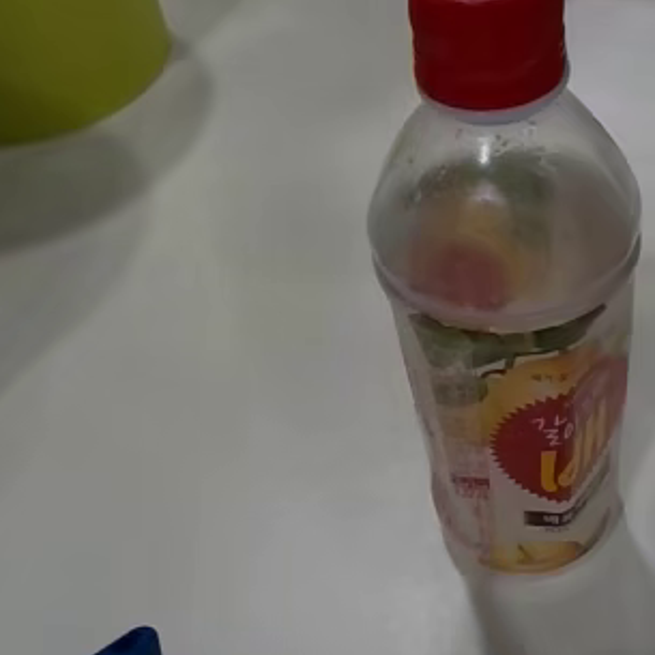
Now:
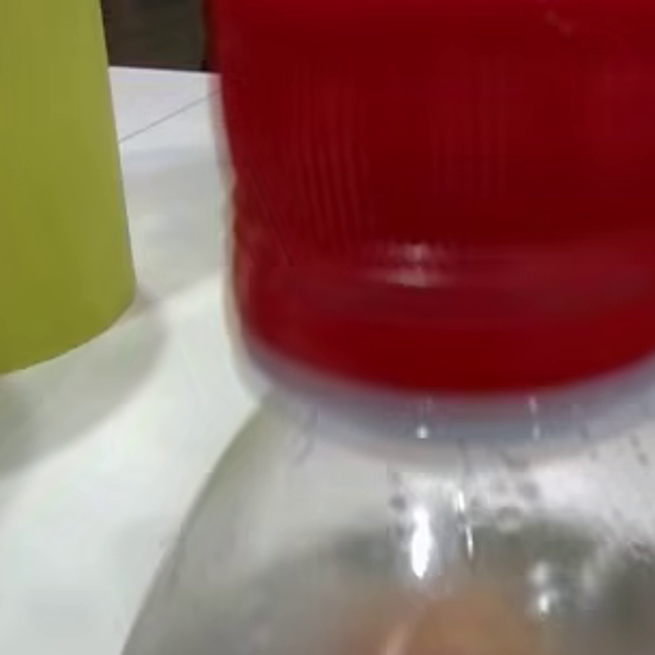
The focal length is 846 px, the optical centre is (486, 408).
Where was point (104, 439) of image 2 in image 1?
[198, 161]
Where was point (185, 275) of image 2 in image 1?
[206, 19]
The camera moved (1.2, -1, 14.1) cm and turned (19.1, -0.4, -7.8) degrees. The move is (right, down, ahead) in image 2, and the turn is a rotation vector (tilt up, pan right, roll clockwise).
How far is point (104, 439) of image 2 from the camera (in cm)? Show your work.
Same point in image 1: (198, 161)
Lens distortion: small
Without the rotation = (198, 161) rotated by (-19.1, 0.4, 7.8) degrees = (233, 415)
Disparity in x = 233 − 104 = 129 px
Pixels from centre = 233 − 486 = -253 px
Depth = (focal length × move right − pixels from centre × move ahead) / disparity = (846 × 1.2 − (-253) × 14.1) / 129 = (1015.2 − (-3567.3)) / 129 = 4582.5 / 129 = 35.5 cm
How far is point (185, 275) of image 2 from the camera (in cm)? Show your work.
Same point in image 1: (206, 19)
Lens distortion: small
Without the rotation = (206, 19) rotated by (-19.1, 0.4, 7.8) degrees = (270, 295)
Disparity in x = 270 − 185 = 85 px
Pixels from centre = 270 − 486 = -216 px
Depth = (focal length × move right − pixels from centre × move ahead) / disparity = (846 × 1.2 − (-216) × 14.1) / 85 = (1015.2 − (-3045.6)) / 85 = 4060.8 / 85 = 47.8 cm
